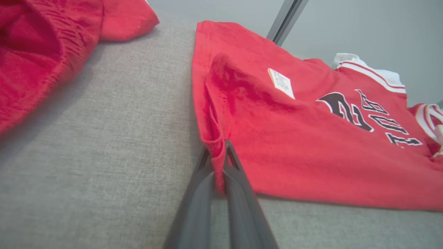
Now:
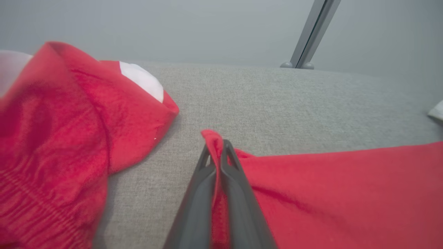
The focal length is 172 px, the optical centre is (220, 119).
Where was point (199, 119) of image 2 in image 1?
[174, 35]
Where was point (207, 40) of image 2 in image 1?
[190, 10]
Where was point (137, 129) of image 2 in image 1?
[126, 15]
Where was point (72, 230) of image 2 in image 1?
[77, 33]
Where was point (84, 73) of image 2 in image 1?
out of view
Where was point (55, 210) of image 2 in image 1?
[67, 19]
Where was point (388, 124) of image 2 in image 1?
hidden
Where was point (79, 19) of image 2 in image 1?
out of view
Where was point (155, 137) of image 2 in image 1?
[139, 27]
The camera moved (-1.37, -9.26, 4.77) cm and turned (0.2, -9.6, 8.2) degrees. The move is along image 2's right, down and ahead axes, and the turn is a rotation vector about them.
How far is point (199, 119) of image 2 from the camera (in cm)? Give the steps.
Same point in image 1: (174, 35)
Lens distortion: small
With the camera's turn undone = (174, 35) rotated by (-0.2, 9.6, -8.2) degrees = (193, 44)
Disparity in y = 44 - 119 = -75 px
Pixels from centre = 44 - 119 = -75 px
Depth = (focal length * move down - pixels from centre * move ahead) / disparity = (172 * (-9.26) - (-75) * 4.77) / (-75) = (-1592.72 - (-357.75)) / (-75) = -1234.97 / (-75) = 16.5 cm
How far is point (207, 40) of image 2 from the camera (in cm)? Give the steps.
Same point in image 1: (190, 10)
Lens distortion: small
With the camera's turn undone = (190, 10) rotated by (-0.2, 9.6, -8.2) degrees = (204, 16)
Disparity in y = 16 - 40 = -24 px
Pixels from centre = 16 - 119 = -103 px
Depth = (focal length * move down - pixels from centre * move ahead) / disparity = (172 * (-9.26) - (-103) * 4.77) / (-24) = (-1592.72 - (-491.31)) / (-24) = -1101.41 / (-24) = 45.9 cm
